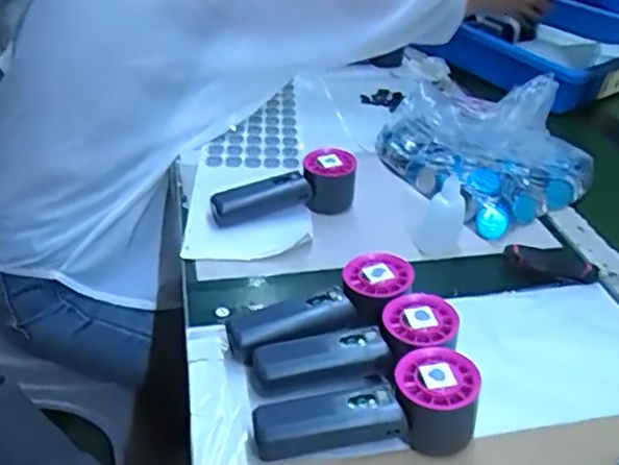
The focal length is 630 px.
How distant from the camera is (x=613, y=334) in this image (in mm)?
555

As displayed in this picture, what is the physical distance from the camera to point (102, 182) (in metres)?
0.74

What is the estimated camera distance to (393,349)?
0.46 meters

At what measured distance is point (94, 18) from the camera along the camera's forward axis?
0.71 metres

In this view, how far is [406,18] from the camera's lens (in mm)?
907

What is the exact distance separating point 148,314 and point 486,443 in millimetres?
463

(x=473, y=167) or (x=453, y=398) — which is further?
(x=473, y=167)

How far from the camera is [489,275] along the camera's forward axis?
0.61 meters

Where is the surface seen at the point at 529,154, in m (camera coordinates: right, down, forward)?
(0.257, -0.091, 0.732)

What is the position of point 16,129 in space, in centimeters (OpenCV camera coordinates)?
(-35.2, -12.3, 75.3)

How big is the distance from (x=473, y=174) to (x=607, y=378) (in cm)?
26.8

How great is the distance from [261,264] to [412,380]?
218 millimetres

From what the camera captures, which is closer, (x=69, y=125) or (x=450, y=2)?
(x=69, y=125)

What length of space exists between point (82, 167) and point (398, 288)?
0.42 m

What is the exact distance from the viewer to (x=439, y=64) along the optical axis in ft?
3.41

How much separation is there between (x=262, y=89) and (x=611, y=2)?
0.85 metres

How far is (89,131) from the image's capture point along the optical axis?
28.85 inches

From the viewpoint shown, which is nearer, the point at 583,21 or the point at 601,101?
the point at 601,101

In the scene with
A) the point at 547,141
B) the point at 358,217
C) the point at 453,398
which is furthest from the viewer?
the point at 547,141

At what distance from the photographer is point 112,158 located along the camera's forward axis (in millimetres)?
742

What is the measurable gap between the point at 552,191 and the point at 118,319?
0.54 meters

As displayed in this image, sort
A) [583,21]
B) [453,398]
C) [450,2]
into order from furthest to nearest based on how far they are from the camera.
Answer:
[583,21], [450,2], [453,398]

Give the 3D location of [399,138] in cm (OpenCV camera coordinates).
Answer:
(11.2, -11.7, 77.9)
